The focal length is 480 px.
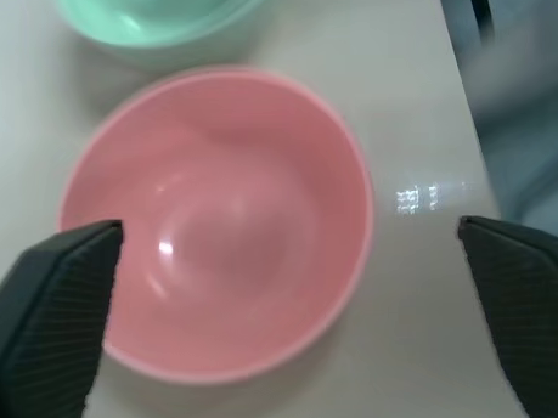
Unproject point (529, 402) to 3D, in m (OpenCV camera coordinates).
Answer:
(0.041, 0.032, 0.083)

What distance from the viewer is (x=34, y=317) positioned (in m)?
0.062

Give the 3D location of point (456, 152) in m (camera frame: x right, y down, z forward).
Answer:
(0.087, -0.028, 0.240)

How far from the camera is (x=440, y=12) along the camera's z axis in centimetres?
26.9

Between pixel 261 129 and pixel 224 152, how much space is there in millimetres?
23

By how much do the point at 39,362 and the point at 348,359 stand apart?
0.550 ft

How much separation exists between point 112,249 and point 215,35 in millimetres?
194

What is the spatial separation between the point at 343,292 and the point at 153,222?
104 mm

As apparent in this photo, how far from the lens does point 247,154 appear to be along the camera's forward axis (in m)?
0.248

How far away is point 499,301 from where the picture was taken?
9.1cm

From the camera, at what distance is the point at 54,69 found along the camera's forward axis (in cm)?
29.5

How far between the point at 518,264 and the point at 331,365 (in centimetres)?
14.2

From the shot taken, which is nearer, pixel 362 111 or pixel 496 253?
pixel 496 253

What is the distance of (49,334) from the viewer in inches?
2.56

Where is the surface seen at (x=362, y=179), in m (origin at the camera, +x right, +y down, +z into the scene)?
(0.037, -0.013, 0.217)

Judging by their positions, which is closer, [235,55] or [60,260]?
[60,260]

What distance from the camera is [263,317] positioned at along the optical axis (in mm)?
223

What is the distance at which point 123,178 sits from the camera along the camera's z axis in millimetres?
239

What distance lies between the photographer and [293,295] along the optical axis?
22.4cm
